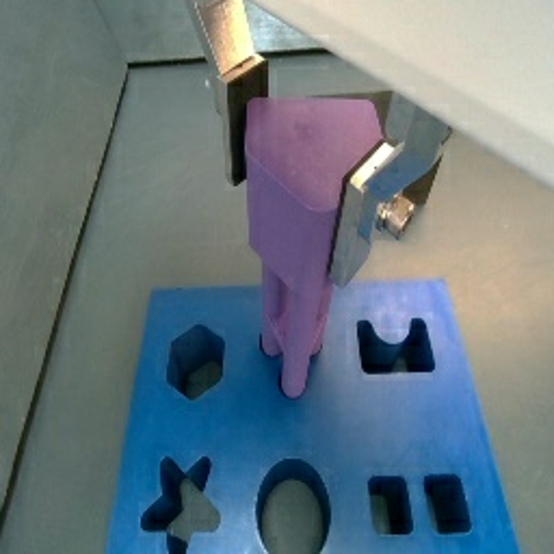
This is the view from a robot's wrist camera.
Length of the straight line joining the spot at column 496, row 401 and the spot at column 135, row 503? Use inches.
10.6in
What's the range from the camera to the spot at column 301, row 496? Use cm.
23.6cm
